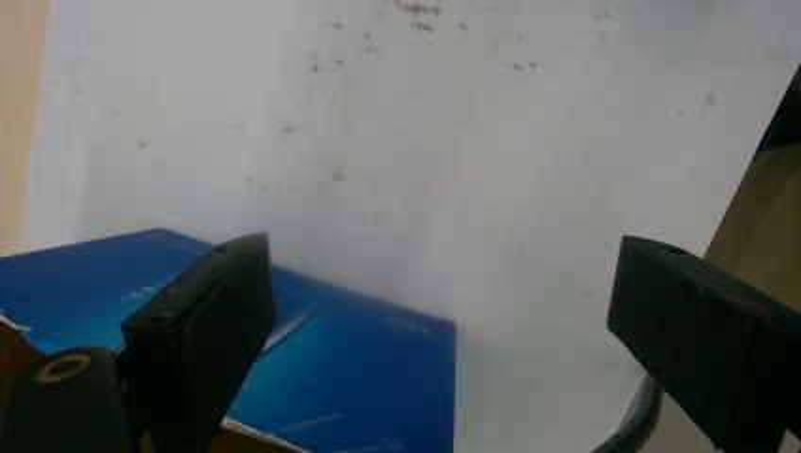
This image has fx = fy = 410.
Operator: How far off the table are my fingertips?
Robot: The drop is 0.180 m.
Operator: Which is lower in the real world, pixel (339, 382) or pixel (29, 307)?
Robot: It's pixel (339, 382).
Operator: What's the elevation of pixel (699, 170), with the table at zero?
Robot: It's 0.000 m up.
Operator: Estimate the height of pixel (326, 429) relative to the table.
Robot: It's 0.147 m up.
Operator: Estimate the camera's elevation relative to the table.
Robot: It's 0.291 m up.
